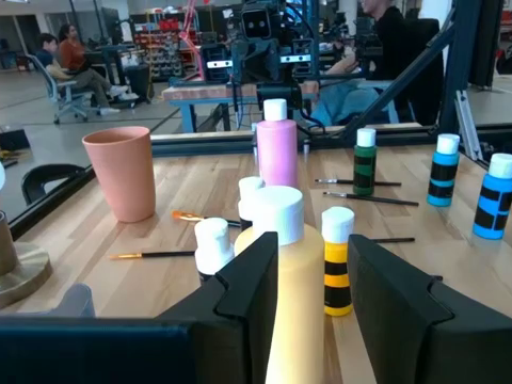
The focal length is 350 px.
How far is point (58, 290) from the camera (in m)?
0.369
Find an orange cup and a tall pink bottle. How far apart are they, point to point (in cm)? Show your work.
Orange cup: pixel (117, 145), depth: about 43.3 cm
Tall pink bottle: pixel (276, 129), depth: about 40.7 cm
Gap across the image: about 20.1 cm
Depth gap = 43.3 - 40.7 = 2.6 cm
Distance = sqrt(gap across the image^2 + depth gap^2) = sqrt(20.1^2 + 2.6^2) = 20.3 cm
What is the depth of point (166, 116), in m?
4.781
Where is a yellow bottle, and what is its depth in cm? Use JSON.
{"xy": [338, 217], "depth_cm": 28.4}
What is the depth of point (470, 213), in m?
0.470
